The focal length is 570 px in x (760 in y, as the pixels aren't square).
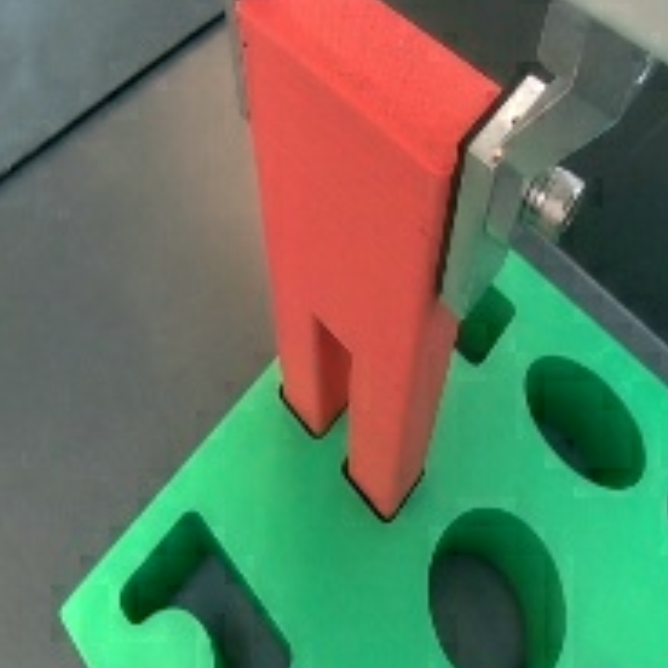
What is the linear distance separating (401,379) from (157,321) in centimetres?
21.1

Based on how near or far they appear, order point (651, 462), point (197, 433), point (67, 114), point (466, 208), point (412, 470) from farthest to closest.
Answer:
1. point (67, 114)
2. point (197, 433)
3. point (651, 462)
4. point (412, 470)
5. point (466, 208)

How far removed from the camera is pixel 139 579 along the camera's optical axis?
23.3 centimetres

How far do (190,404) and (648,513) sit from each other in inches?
8.76

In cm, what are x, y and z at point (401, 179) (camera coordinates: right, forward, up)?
(1.4, 11.5, 2.4)

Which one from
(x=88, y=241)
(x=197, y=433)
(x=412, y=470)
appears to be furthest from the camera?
(x=88, y=241)

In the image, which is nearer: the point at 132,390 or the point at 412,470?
the point at 412,470

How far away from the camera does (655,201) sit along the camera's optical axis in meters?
0.301

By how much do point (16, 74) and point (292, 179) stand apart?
31.9cm

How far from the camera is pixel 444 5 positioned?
14.25 inches

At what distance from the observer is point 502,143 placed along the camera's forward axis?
0.105m

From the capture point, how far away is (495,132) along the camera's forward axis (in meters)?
0.106

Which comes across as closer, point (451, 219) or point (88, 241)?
point (451, 219)

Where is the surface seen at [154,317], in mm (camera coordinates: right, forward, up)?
(-105, 331, 7)

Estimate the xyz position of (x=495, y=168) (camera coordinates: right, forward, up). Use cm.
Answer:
(3.0, 10.4, 2.3)

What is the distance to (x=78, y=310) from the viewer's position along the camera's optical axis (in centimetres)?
33.2

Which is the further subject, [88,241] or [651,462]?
[88,241]

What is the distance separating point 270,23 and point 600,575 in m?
0.202

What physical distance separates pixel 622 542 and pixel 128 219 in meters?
0.304

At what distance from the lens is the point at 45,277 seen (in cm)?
34.2

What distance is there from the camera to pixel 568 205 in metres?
0.109

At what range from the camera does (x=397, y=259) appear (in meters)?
0.131

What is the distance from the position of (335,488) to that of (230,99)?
0.252m
